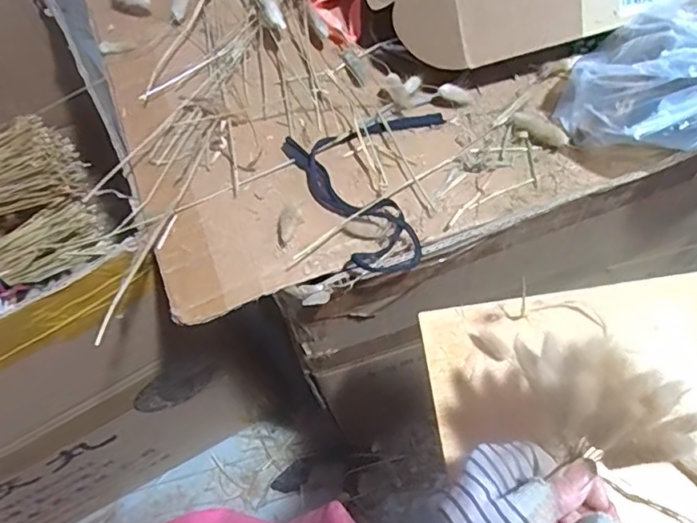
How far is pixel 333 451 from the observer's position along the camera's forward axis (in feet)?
2.958

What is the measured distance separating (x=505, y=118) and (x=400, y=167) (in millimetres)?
105

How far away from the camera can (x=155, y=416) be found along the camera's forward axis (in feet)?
2.335

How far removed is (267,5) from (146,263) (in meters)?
0.253

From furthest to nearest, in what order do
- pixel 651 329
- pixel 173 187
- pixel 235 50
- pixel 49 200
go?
pixel 49 200 > pixel 235 50 > pixel 173 187 > pixel 651 329

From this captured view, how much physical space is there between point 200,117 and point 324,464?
61.0cm

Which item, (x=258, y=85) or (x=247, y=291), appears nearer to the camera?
(x=247, y=291)

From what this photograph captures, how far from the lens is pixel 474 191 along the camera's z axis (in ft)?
1.539

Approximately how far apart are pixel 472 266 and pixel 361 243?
4.15 inches

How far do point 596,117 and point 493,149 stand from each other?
0.084 meters

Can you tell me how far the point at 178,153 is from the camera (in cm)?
48.4

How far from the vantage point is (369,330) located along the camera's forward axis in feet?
1.752

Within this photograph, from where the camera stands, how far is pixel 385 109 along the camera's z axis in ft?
1.648

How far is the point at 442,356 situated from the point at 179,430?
20.63 inches

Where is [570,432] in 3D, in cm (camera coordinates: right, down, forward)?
(11.7, 9.0, 28.7)

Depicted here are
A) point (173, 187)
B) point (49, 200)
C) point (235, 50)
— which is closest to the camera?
point (173, 187)

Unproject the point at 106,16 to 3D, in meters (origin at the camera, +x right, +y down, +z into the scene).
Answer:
(-0.236, -0.239, 0.567)

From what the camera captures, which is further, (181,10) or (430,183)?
(181,10)

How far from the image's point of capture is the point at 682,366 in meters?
0.393

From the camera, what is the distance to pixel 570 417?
28.7 cm

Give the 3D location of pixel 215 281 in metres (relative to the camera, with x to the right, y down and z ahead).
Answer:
(-0.103, 0.016, 0.438)

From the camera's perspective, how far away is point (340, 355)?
562mm

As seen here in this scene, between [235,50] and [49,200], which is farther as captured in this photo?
[49,200]
